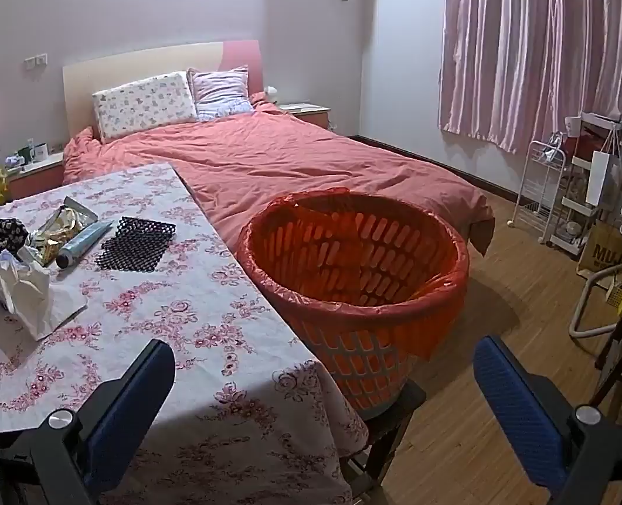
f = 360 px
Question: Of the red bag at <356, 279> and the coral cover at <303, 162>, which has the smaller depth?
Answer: red bag

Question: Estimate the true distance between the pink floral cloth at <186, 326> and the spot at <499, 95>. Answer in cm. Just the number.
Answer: 254

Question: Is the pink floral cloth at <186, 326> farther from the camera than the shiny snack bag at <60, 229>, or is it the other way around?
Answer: shiny snack bag

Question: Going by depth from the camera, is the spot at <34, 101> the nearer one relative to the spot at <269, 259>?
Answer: no

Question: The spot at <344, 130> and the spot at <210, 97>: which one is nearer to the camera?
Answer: spot at <210, 97>

